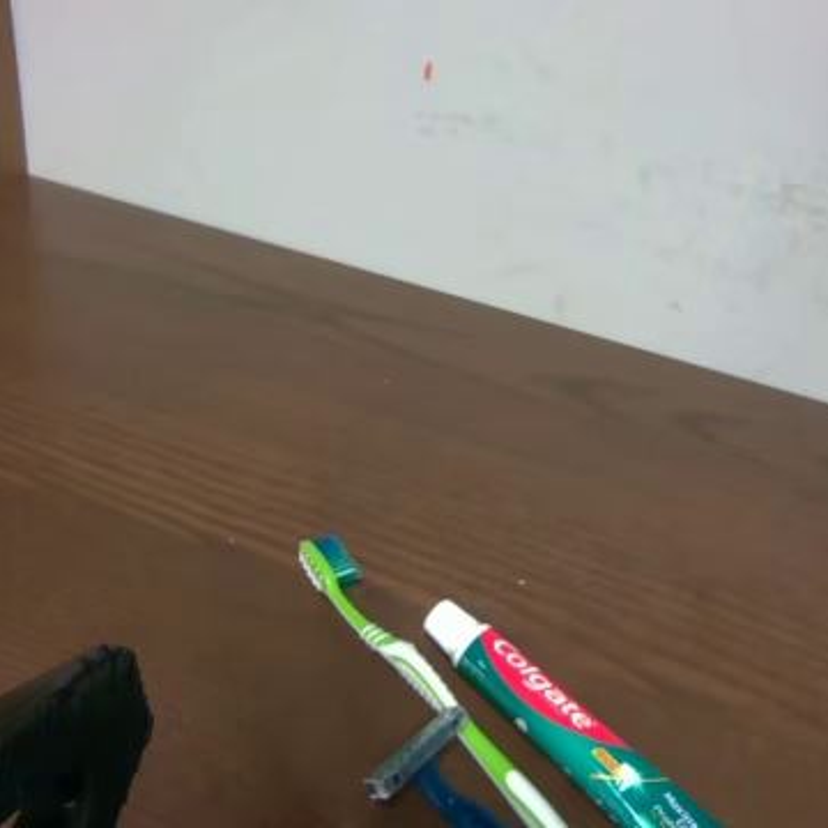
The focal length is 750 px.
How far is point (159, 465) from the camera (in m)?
0.378
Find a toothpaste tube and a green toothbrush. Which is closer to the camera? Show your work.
Toothpaste tube: pixel (647, 794), depth ≈ 25.9 cm
Green toothbrush: pixel (325, 560), depth ≈ 32.9 cm
Depths: 25.9 < 32.9
Closer to the camera: toothpaste tube
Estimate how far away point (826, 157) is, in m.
0.522
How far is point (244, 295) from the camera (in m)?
0.560
